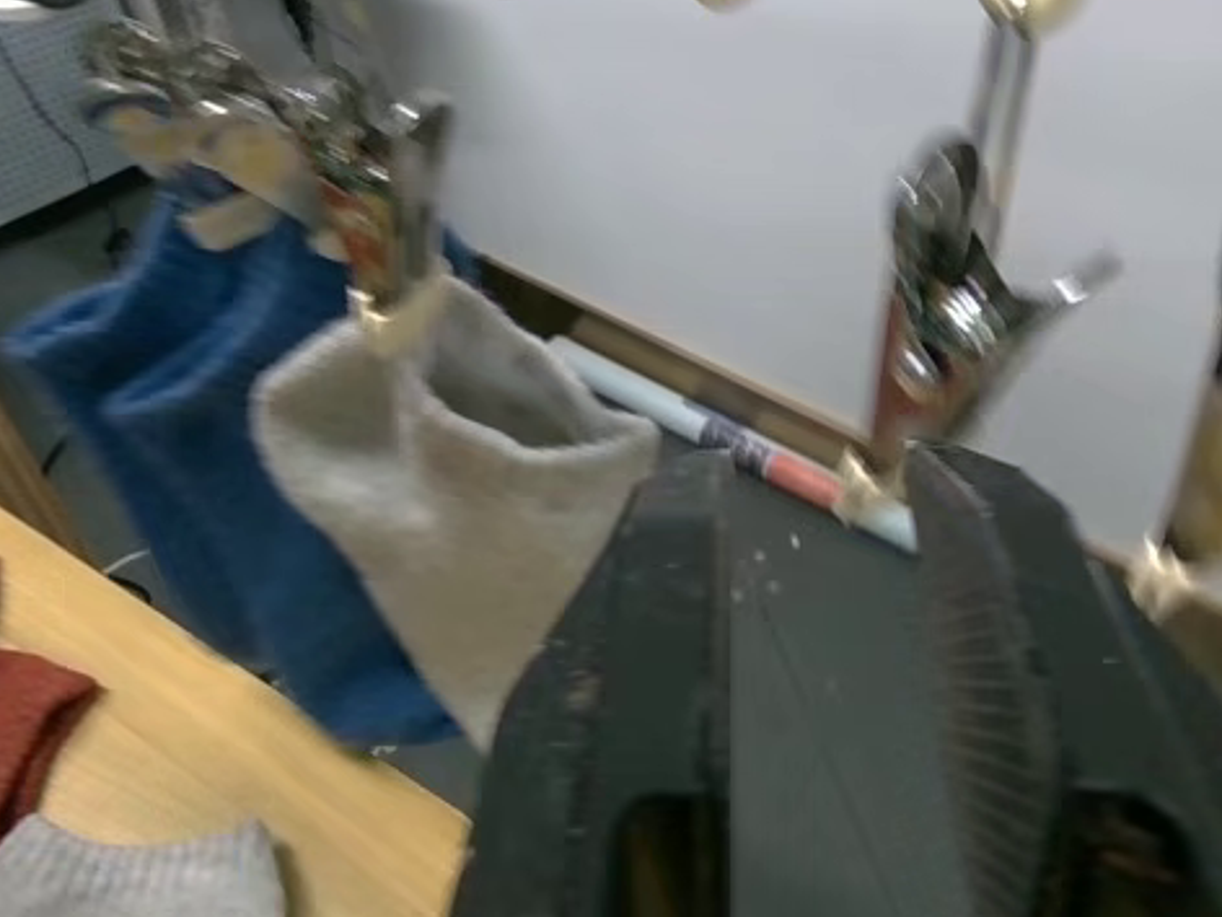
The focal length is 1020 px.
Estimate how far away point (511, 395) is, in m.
0.242
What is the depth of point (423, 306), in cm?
21.1
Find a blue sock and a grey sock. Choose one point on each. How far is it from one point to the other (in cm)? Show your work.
Blue sock: at (99, 335), depth ≈ 23.1 cm
Grey sock: at (467, 475), depth ≈ 22.8 cm
Difference across the image ≈ 9.2 cm
Depth difference = 23.1 − 22.8 = 0.3 cm
Straight-line distance = √(difference across the image² + depth difference²) = √(9.2² + 0.3²) = 9.2 cm
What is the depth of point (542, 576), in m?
0.253
